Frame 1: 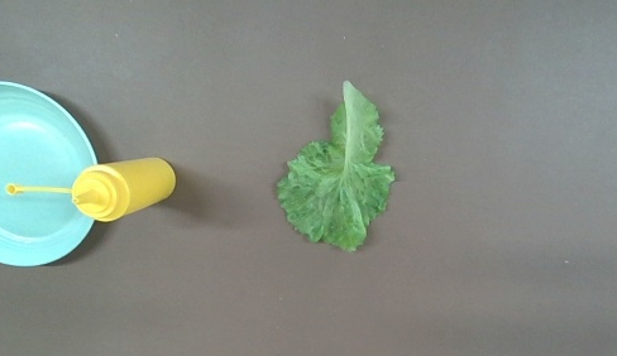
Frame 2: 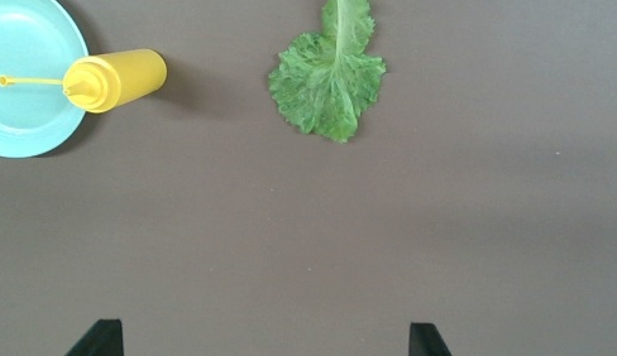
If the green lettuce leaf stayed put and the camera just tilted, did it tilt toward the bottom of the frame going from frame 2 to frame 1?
No
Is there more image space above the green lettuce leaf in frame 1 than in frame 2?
Yes
